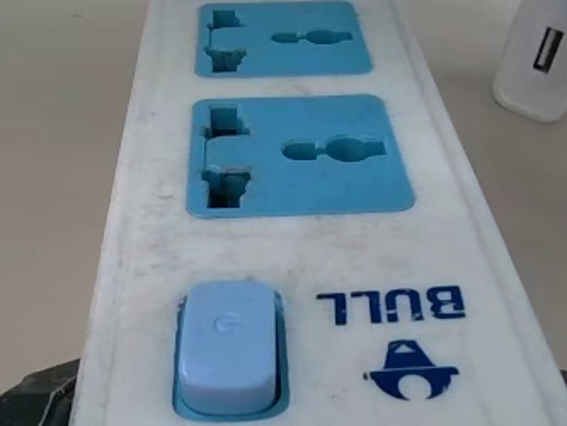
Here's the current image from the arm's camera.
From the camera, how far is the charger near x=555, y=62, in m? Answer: approx. 0.174 m
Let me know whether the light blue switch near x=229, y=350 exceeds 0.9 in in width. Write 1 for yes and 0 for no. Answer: 0
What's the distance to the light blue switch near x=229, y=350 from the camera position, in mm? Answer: approx. 70 mm
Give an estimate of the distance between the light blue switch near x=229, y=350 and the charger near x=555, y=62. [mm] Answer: approx. 150 mm
